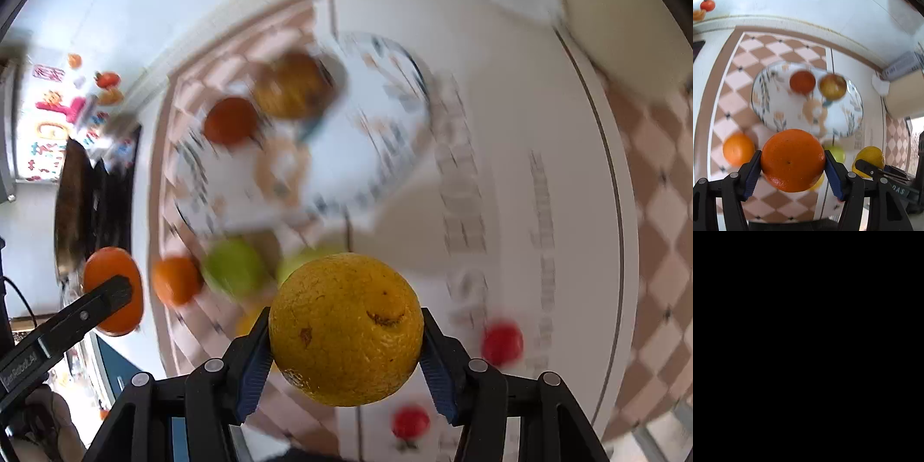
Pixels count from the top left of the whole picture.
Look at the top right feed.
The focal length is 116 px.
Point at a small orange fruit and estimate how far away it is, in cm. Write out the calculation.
Pixel: (802, 83)
Opposite edges: (790, 76), (814, 87)
Size in pixels = sqrt((814 - 790)^2 + (87 - 76)^2) = 26 px
Physical size: about 5.2 cm
Distance = focal length * physical size / size in pixels = 116 * 5.2 / 26 = 23.2 cm
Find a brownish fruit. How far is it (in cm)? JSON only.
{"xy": [833, 86], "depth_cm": 22.2}
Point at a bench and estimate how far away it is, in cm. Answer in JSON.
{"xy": [696, 114], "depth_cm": 20.9}
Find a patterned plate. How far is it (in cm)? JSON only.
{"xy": [772, 114], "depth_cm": 23.8}
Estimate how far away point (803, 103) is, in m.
0.259
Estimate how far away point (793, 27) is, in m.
0.277
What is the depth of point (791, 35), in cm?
29.2
